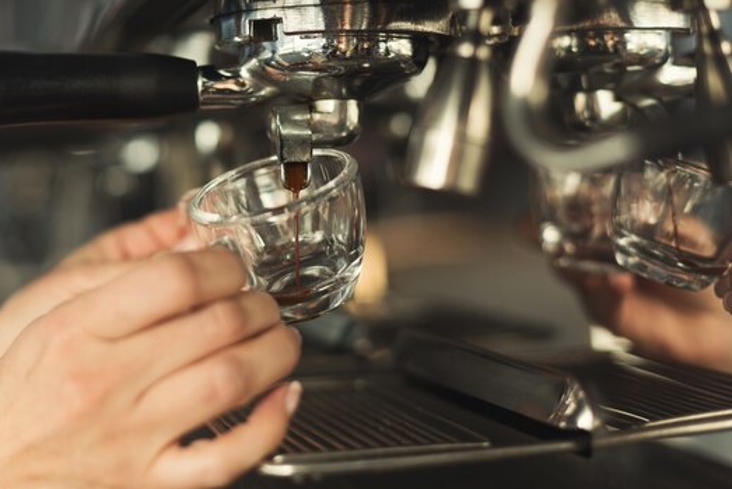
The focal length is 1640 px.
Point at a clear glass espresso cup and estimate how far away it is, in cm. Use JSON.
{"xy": [290, 230], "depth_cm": 58.3}
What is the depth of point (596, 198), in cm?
73.1
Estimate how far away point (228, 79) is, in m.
0.616
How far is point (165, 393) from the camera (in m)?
0.539
